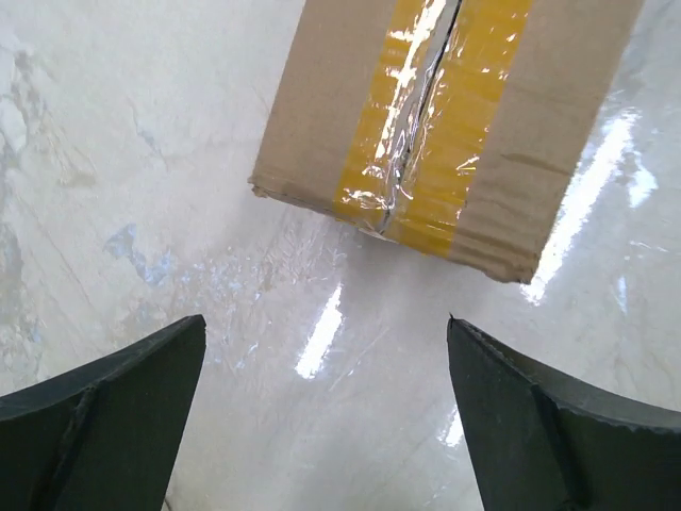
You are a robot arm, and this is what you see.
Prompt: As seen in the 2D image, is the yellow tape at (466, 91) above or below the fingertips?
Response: Above.

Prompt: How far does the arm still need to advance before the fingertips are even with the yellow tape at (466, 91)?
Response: Approx. 54 mm.

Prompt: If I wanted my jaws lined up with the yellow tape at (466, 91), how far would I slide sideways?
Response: Right 49 mm.

